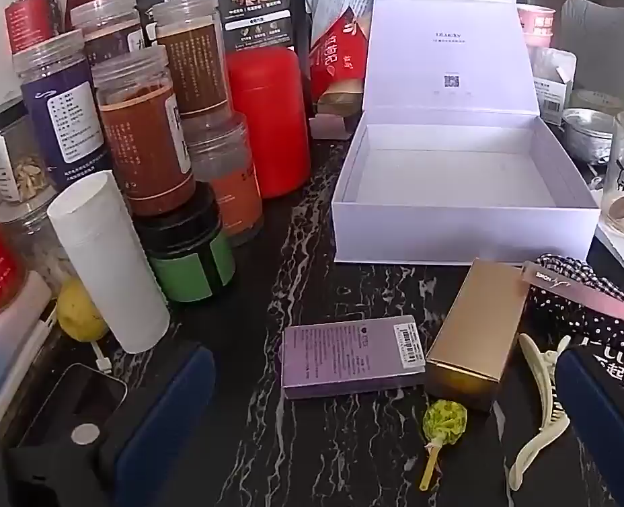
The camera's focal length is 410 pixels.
Prompt: I'd like the distance from the camera to the purple box seen at (x=353, y=357). (Unit: inches)
Response: ~10.0 inches

Prompt: Now determine: the red canister seen at (x=269, y=120) or the gold box seen at (x=477, y=332), which is farther from the camera?
Response: the red canister

Prompt: From this vantage point, how far off is the white tube seen at (x=111, y=261)? (Unit: inches)
Response: ~10.0 inches

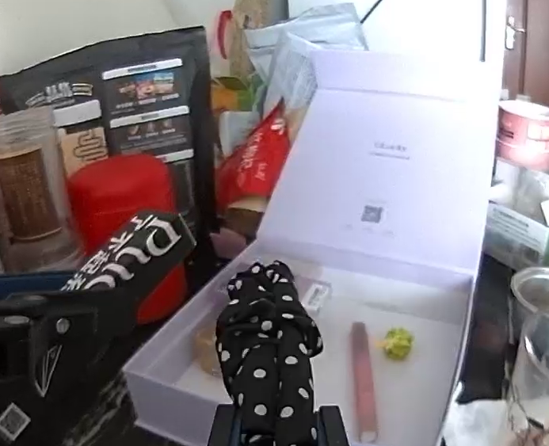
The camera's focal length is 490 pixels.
Prompt: I'd like the distance from the camera to the open white box seen at (x=440, y=297). (Unit: inches)
Response: ~17.1 inches

Prompt: Now determine: pixel (x=300, y=9) or the polka-dot cloth seen at (x=273, y=376), which is farther from the camera?
Response: pixel (x=300, y=9)

Prompt: From this vantage point, how far off is pixel (x=284, y=323)? (Unit: inches)
Response: ~5.2 inches

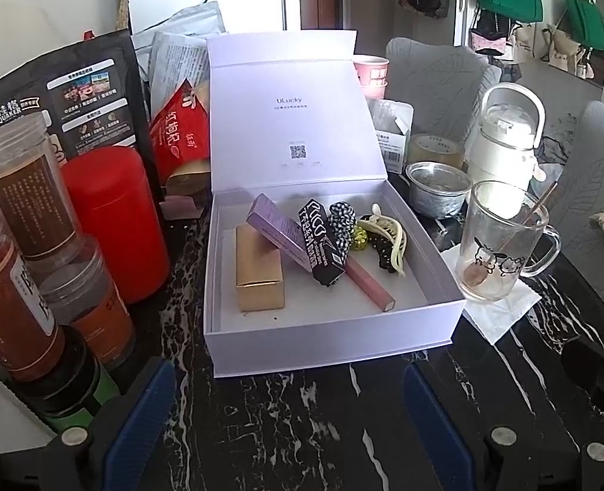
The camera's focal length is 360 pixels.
Prompt: I'd like the distance from the camera to the black marble-veined table seen at (x=333, y=462). (Unit: inches)
Response: ~9.2 inches

Prompt: Now determine: pixel (x=478, y=302) or pixel (x=82, y=282), which is farther from the camera?
Response: pixel (x=478, y=302)

Prompt: From this vantage point, how far off is pixel (x=481, y=37)? (Unit: inches)
Response: ~61.0 inches

